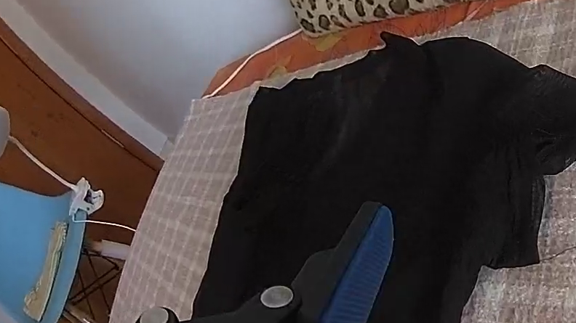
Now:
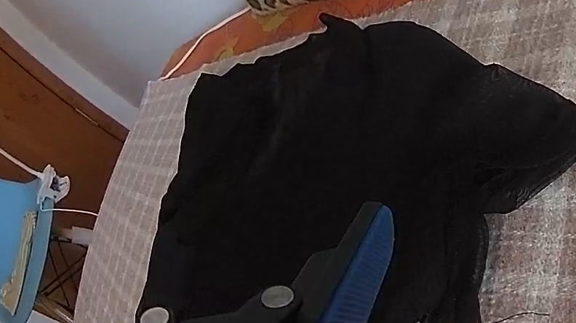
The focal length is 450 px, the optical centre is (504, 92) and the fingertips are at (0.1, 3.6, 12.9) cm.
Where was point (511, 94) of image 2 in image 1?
[554, 88]
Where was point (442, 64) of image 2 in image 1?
[495, 69]
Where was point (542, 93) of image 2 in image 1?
out of view
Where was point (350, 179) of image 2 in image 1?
[414, 167]
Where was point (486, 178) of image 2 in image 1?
[540, 148]
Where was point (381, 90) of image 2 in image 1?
[444, 90]
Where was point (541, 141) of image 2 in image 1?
out of view
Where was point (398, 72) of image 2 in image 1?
[457, 77]
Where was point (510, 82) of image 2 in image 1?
[554, 79]
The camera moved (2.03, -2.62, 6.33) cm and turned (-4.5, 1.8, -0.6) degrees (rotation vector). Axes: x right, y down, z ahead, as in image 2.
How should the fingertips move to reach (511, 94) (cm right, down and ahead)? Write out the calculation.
Same point in image 1: (554, 88)
Lens distortion: small
Without the rotation = (554, 88) rotated by (4.5, -1.8, 0.6) degrees = (540, 53)
Parallax in y = 53 - 94 = -41 px
Pixels from centre = 53 - 92 = -39 px
Depth = (focal length * move down - pixels from centre * move ahead) / parallax = (450 * (-2.62) - (-39) * 6.33) / (-41) = (-1179 - (-246.87)) / (-41) = -932.13 / (-41) = 22.7 cm
Right of the camera = (x - centre x) * depth / focal length = (511 - 504) * 22.7 / 450 = 0.4 cm
Down from the camera = (y - centre y) * depth / focal length = (94 - 92) * 22.7 / 450 = 0.1 cm
From the fingertips = (right, down, depth) - fingertips = (0.4, 0.1, 22.7) - (0.1, 3.6, 12.9) = (0.3, -3.5, 9.8) cm
If I closed now, would that point be between the fingertips? no
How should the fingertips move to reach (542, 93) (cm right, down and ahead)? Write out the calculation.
Same point in image 1: out of view, so can't triangulate
Depth by eye: about 21.6 cm
Right of the camera = (x - centre x) * depth / focal length = (542 - 504) * 21.6 / 450 = 1.8 cm
Down from the camera = (y - centre y) * depth / focal length = (93 - 92) * 21.6 / 450 = 0.0 cm
From the fingertips = (right, down, depth) - fingertips = (1.8, 0.0, 21.6) - (0.1, 3.6, 12.9) = (1.7, -3.6, 8.7) cm
If I closed now, would that point be between the fingertips? no
